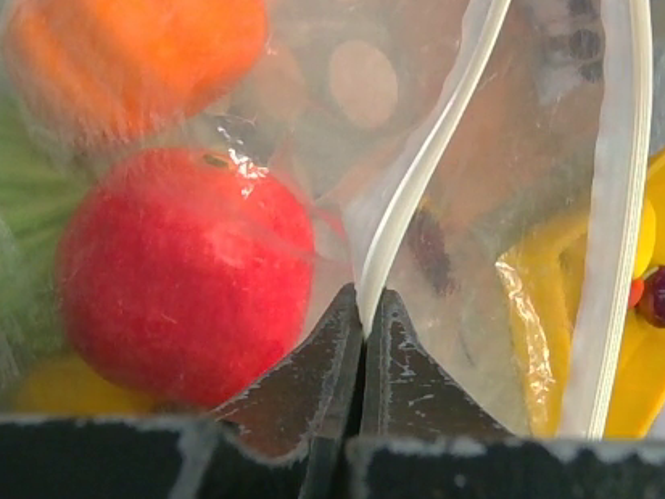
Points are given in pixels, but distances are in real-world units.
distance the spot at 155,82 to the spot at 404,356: 0.129 m
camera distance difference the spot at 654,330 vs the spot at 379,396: 0.748 m
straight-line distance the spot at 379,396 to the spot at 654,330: 0.851 m
